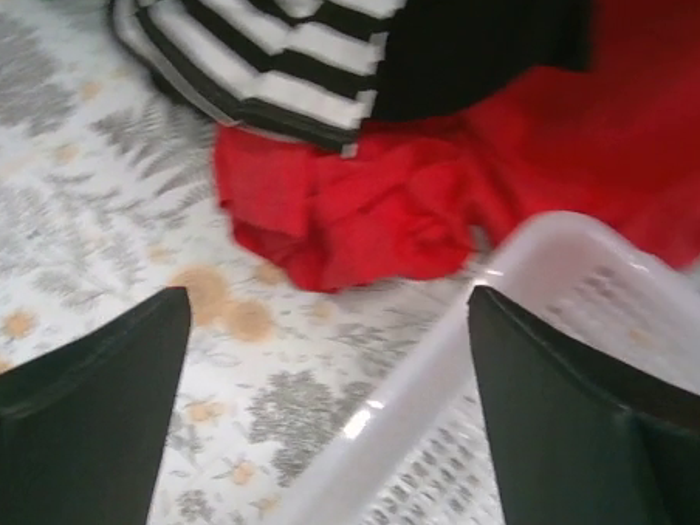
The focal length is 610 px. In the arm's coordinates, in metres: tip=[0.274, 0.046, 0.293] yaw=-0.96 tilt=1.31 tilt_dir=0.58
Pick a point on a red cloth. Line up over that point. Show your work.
Red cloth: at (696, 123)
Going straight down, the gripper lands at: (286, 429)
Offset right in the picture ≈ 0.206 m
Offset up in the picture ≈ 0.139 m
Picture right, in the arm's axes = (cos(yaw), sin(yaw)) = (cos(-0.96), sin(-0.96)) = (0.574, -0.819)
Picture up, in the arm's axes = (-sin(yaw), cos(yaw)) = (0.819, 0.574)
Move = offset right × picture right + offset up × picture up = 0.206 × (0.574, -0.819) + 0.139 × (0.819, 0.574) = (0.232, -0.089) m
Goal = tip + move = (0.274, 0.046) + (0.232, -0.089) = (0.506, -0.043) m
Length of the move = √(0.232² + (-0.089)²) = 0.248 m
Already lined up (within 0.02 m)? 0.248 ≥ 0.02, so no
